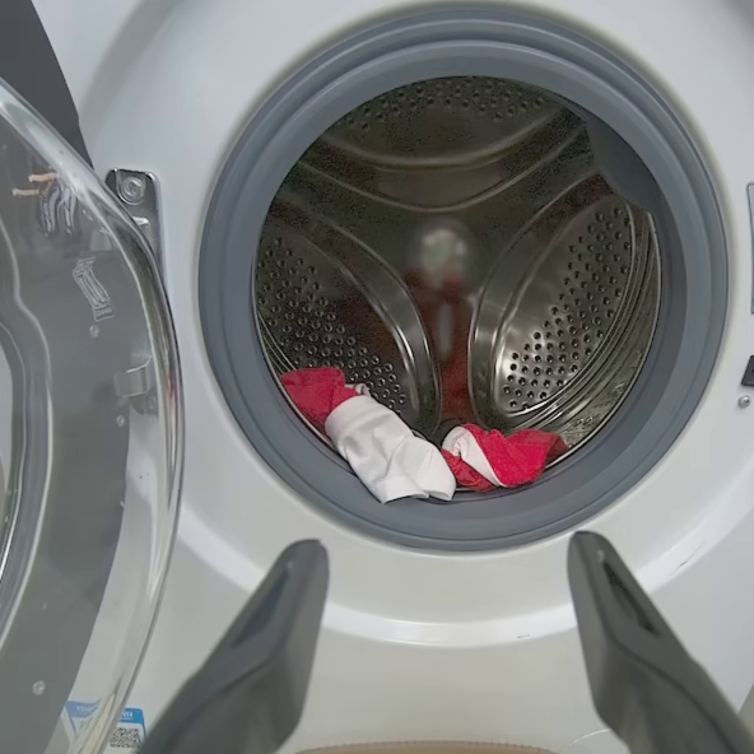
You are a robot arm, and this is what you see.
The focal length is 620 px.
The grey rubber gasket appears at a camera distance of 12.2 inches.
The physical width of the grey rubber gasket comes out to 12.6 inches.
In camera coordinates, the red cloth at pixel (316,386) has a depth of 19.3 inches.
